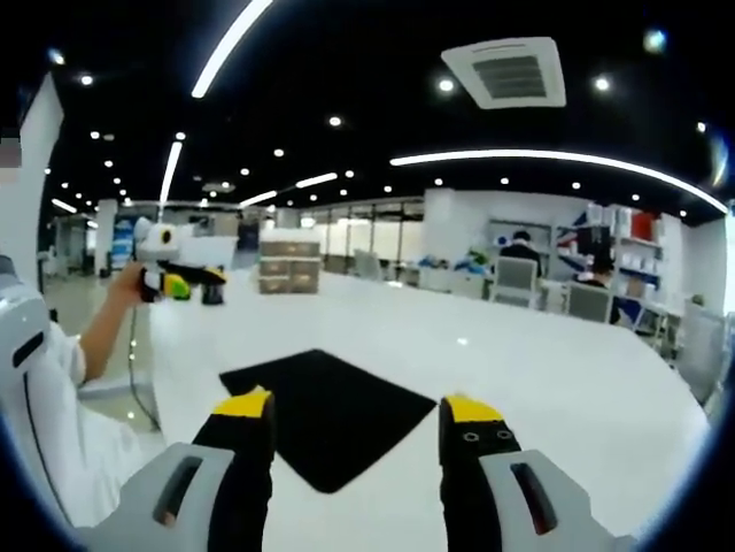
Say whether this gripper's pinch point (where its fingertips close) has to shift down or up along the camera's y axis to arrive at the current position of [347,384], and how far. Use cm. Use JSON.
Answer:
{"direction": "down", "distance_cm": 9.2}

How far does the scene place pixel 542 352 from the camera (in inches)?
17.52

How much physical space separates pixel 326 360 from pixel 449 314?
0.504 meters

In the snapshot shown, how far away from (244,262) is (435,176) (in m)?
5.169

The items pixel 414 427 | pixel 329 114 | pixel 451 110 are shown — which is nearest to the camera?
pixel 414 427

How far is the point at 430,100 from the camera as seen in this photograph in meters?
2.218

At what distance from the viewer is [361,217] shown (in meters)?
6.233

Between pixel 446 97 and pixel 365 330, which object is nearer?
pixel 365 330

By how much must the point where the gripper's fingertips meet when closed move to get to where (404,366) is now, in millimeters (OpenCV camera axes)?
(64, 88, 281)

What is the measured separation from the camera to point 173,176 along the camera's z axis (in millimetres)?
4123

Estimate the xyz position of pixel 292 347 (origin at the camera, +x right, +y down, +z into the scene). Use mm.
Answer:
(-137, 124, 455)

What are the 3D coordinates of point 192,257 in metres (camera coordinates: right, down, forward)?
(-0.989, -0.163, 1.166)

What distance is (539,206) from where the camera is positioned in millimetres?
3887

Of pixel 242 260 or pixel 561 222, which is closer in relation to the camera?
pixel 561 222

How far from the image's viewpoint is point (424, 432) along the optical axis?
23.6cm

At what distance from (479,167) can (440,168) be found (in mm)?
854

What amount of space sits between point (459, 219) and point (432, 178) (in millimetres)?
1130

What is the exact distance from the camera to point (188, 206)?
523.5 centimetres

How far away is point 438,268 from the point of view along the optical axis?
123.20 inches

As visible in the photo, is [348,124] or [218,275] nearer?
[218,275]

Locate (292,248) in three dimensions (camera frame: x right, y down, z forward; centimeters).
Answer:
(-25.5, -13.1, 85.9)

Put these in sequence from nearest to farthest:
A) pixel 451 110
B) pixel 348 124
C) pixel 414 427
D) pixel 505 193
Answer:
pixel 414 427, pixel 451 110, pixel 348 124, pixel 505 193

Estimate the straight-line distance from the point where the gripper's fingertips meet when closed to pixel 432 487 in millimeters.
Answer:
141

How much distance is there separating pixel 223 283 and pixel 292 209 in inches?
238.60

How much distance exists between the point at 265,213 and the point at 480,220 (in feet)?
16.767

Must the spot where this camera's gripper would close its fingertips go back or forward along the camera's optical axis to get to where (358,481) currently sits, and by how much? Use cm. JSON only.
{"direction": "forward", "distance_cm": 3.9}

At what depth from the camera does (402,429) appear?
0.243m
